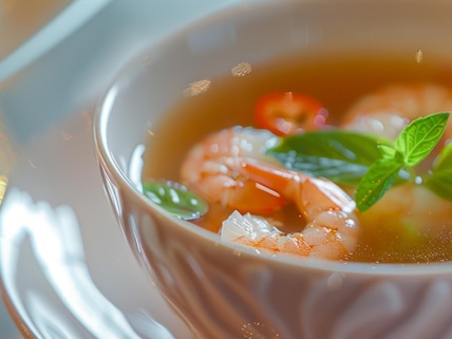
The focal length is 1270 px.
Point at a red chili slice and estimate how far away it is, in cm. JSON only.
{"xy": [289, 113], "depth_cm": 33.8}
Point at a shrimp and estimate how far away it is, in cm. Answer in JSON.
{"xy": [413, 107], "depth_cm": 33.8}
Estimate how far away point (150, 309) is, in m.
0.281
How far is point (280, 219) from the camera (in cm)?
29.6
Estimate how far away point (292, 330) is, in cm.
24.1
